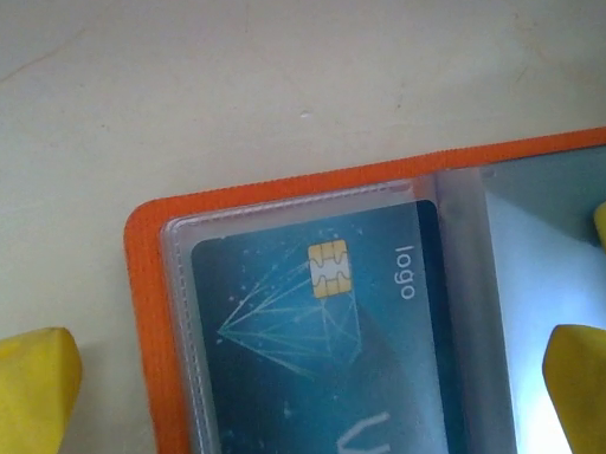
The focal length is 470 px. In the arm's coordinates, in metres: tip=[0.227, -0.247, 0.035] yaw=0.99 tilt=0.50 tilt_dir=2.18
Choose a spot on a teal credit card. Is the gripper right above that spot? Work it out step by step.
Teal credit card: at (323, 313)
Spot straight below the gripper: (302, 337)
Error right in the image ≈ 0.005 m
Error up in the image ≈ 0.005 m
Image right, in the arm's axes = (cos(yaw), sin(yaw)) = (cos(0.99), sin(0.99)) = (0.549, 0.836)
Image up, in the arm's axes = (-sin(yaw), cos(yaw)) = (-0.836, 0.549)
Move = error right × image right + error up × image up = 0.005 × (0.549, 0.836) + 0.005 × (-0.836, 0.549) = (-0.001, 0.007) m
Target = tip + move = (0.227, -0.247) + (-0.001, 0.007) = (0.226, -0.240) m
Distance to move = √((-0.001)² + 0.007²) = 0.007 m
Lined up (within 0.02 m)? 0.007 < 0.02, so yes
